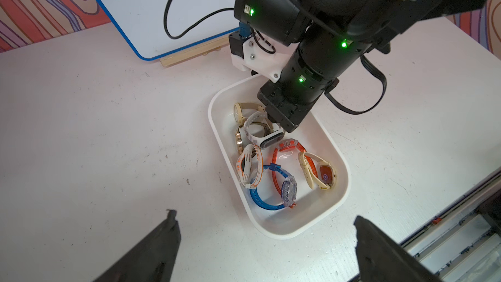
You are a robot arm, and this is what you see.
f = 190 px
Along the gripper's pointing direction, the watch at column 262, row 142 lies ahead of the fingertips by twenty-one centimetres.
